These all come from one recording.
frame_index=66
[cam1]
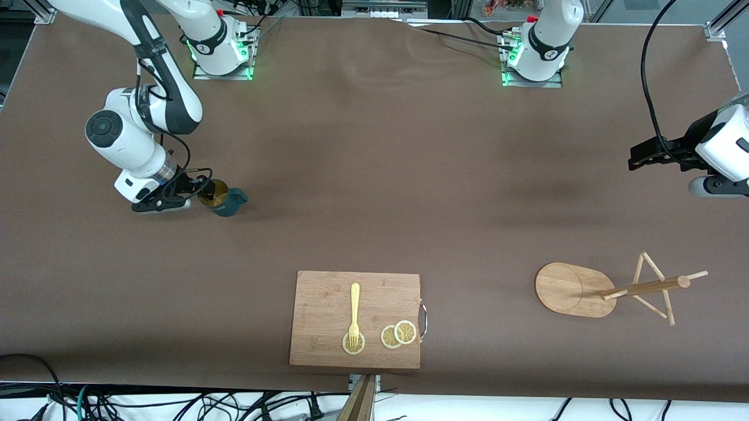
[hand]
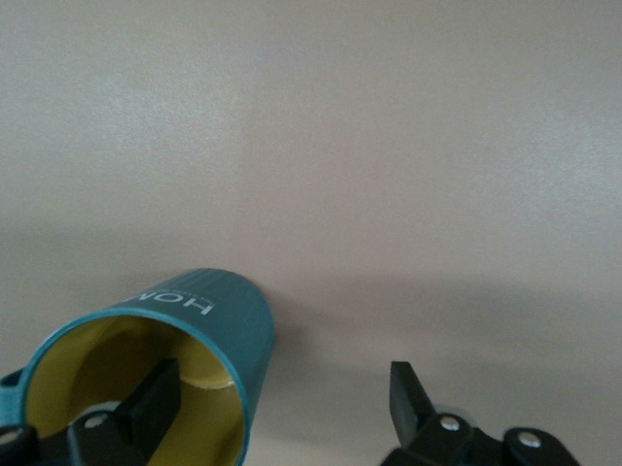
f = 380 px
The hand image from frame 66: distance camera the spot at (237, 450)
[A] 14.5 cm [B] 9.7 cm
[A] 14.5 cm
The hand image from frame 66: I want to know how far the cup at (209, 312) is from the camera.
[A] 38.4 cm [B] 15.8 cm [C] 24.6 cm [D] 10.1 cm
[B] 15.8 cm
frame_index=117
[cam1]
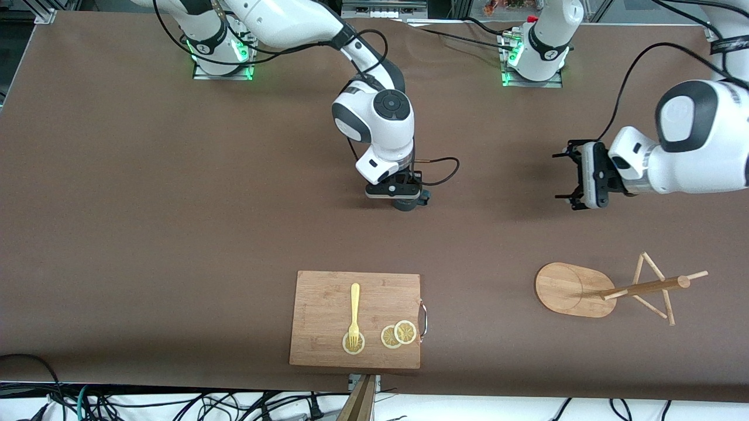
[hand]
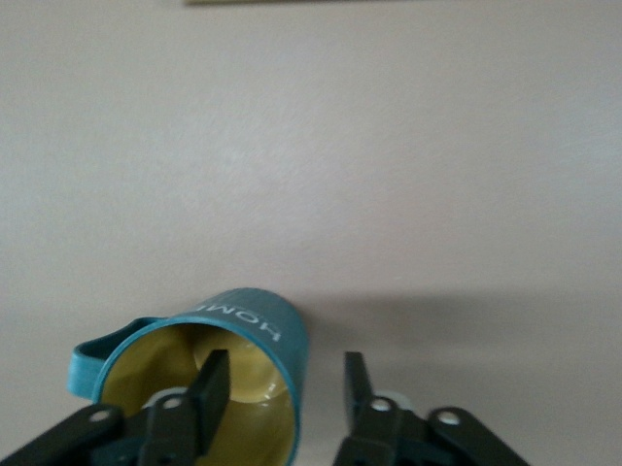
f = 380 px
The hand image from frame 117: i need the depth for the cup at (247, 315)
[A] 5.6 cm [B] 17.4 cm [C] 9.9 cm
[B] 17.4 cm
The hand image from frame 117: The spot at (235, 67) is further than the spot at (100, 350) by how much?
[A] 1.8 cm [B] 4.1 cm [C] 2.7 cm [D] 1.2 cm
[B] 4.1 cm
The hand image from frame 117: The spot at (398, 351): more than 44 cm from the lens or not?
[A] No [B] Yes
[A] No
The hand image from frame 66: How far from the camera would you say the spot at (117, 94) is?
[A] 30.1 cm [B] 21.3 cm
[B] 21.3 cm
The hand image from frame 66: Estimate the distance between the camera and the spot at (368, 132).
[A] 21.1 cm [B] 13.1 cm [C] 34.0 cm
[A] 21.1 cm
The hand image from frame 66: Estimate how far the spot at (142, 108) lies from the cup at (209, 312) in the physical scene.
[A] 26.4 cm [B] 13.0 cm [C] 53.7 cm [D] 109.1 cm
[B] 13.0 cm
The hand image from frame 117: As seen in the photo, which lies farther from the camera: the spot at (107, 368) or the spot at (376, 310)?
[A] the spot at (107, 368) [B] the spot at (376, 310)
[B] the spot at (376, 310)
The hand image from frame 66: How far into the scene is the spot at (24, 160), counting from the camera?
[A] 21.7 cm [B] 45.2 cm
[A] 21.7 cm
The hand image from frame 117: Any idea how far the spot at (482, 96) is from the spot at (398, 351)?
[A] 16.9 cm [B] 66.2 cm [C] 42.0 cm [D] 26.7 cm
[A] 16.9 cm
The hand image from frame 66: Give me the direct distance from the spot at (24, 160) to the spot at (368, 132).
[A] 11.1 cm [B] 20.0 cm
[B] 20.0 cm
